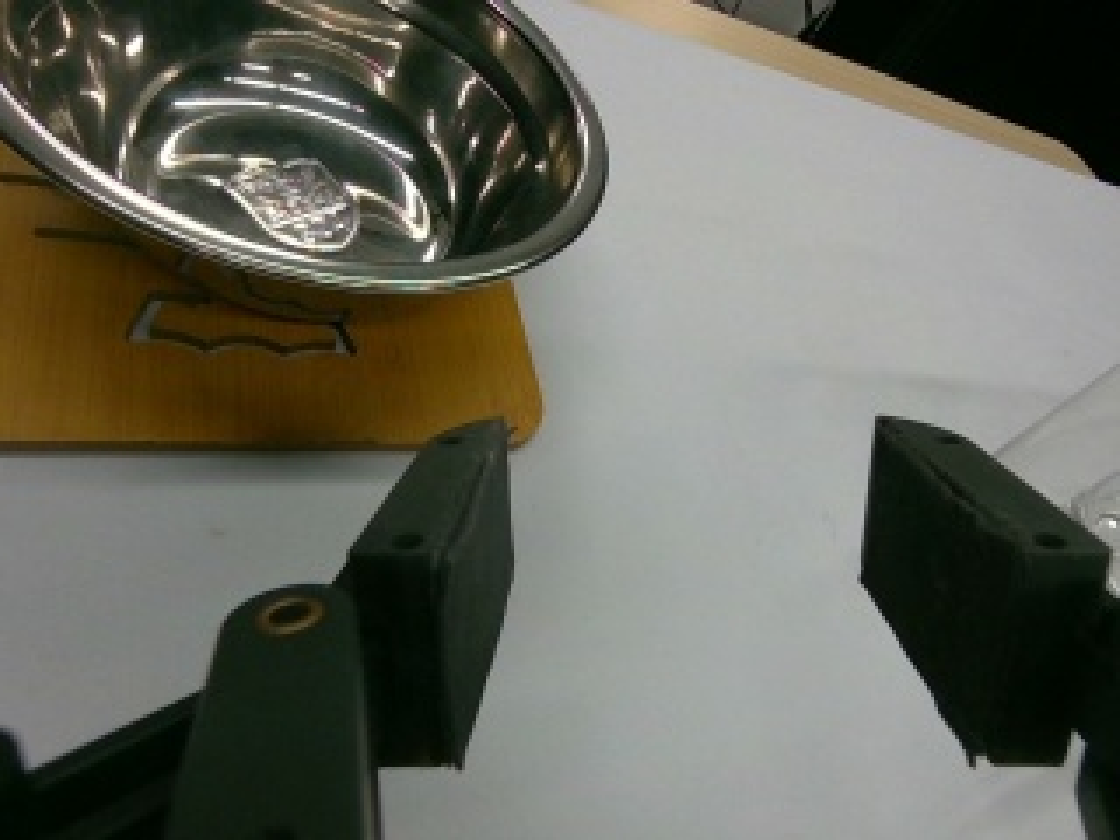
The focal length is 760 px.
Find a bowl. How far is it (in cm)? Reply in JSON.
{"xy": [344, 152], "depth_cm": 21.4}
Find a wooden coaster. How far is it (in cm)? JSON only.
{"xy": [61, 348], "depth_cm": 15.3}
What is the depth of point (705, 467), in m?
0.221
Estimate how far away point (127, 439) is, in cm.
14.9
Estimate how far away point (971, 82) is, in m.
1.472
